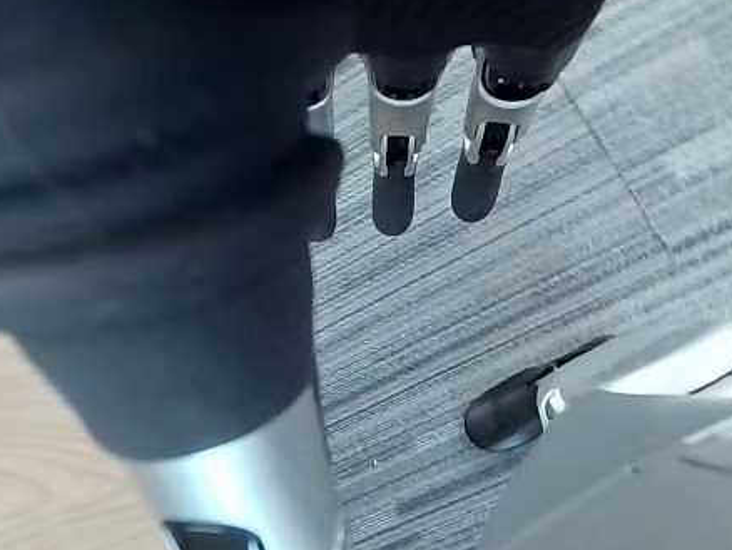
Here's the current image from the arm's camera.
Along the viewing direction, how far away is pixel column 427, row 310? Tell me briefly.
606 mm, roughly.
Tell me the distance from the camera to pixel column 682, row 463. Tell me briefly.
Roughly 129 mm.
What distance is there between pixel column 657, row 159 and pixel column 681, row 323? Answer in a sentence.
The distance is about 181 mm.
Judge whether pixel column 171, row 400 lies more than 20 mm away from the camera. True or false?
True
For my depth test, please say which of pixel column 410, row 139 and pixel column 724, row 124 is the farther object. Tell me briefly.
Looks like pixel column 724, row 124.
Say the depth of pixel column 657, row 159. Tell me briefly.
Close to 588 mm.
